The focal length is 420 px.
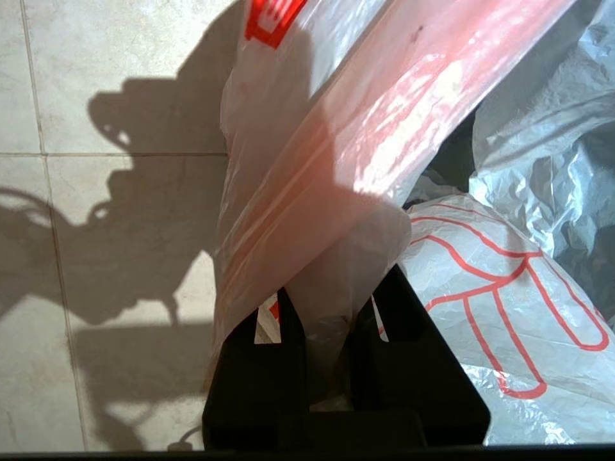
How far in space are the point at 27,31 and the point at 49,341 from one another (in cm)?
27.4

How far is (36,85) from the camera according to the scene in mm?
326

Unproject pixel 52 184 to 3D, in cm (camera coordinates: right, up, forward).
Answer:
(-22.3, 4.0, 34.6)

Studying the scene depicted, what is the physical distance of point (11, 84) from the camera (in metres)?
0.321

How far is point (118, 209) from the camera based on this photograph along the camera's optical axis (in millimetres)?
364

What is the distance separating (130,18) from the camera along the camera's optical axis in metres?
0.332

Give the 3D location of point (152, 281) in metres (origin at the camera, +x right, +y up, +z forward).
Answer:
(-0.148, -0.049, 0.386)

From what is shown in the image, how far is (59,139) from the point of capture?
1.114 feet

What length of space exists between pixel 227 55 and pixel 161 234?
0.171m

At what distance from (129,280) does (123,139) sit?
0.130m

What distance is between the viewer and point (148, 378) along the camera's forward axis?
1.339 feet

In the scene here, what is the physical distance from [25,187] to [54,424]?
24.0 cm

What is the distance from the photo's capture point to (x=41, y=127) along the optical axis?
33.4 cm

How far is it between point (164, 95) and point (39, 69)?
101mm

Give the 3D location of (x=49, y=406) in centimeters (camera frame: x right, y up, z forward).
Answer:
(-25.8, -17.6, 39.0)

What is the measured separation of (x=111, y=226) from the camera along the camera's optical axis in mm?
366

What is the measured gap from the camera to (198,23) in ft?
1.135
